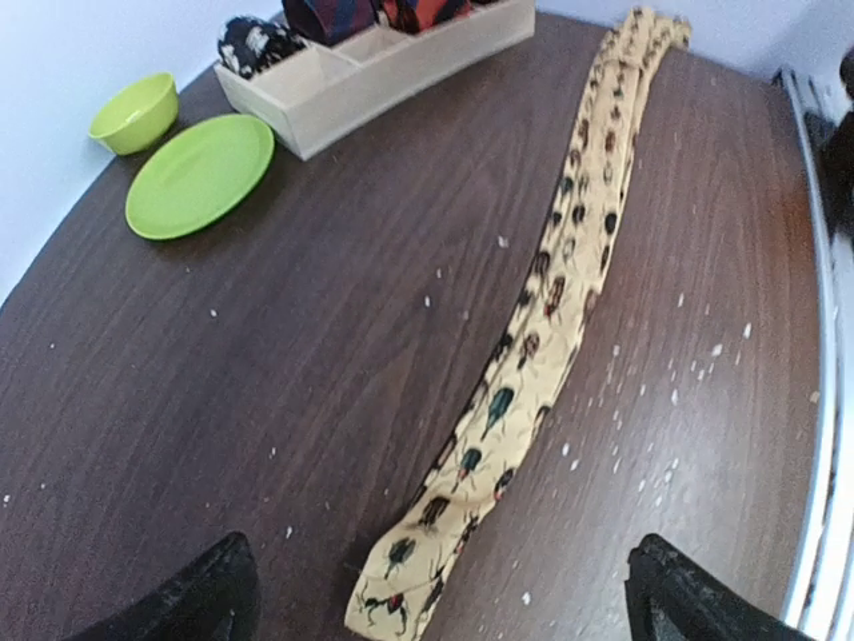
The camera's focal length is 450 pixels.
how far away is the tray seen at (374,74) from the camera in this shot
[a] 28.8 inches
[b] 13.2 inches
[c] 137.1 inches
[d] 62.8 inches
[b] 13.2 inches

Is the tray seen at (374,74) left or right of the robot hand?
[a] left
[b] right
[a] left

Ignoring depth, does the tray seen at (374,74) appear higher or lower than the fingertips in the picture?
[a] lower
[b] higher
[b] higher

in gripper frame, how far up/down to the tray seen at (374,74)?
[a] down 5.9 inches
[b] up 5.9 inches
[b] up 5.9 inches

